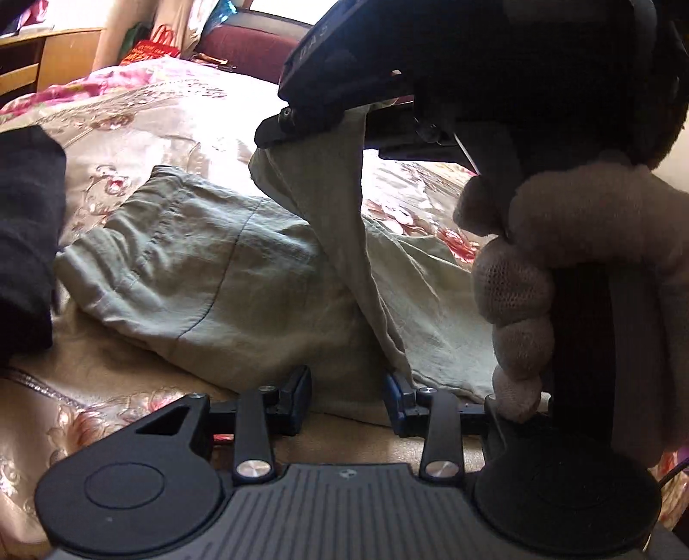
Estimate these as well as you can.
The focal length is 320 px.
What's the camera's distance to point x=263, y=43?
152.8 cm

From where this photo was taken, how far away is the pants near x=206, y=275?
16.7 cm

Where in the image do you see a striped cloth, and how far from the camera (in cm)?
striped cloth not visible

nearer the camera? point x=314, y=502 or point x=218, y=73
point x=314, y=502

